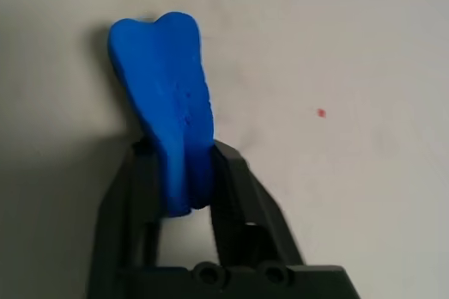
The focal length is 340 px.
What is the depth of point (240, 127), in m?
0.160
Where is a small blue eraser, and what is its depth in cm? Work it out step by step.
Pixel: (163, 106)
Opposite edges: (151, 21), (181, 215)
Apparent size = √((181 - 151)² + (215 - 21)²) = 196 px
Physical size ≈ 6.9 cm
Distance from the camera = focal length · physical size / apparent size = 340 · 6.9 / 196 = 12.0 cm
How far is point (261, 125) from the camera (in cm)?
16.2
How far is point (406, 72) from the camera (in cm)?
17.4
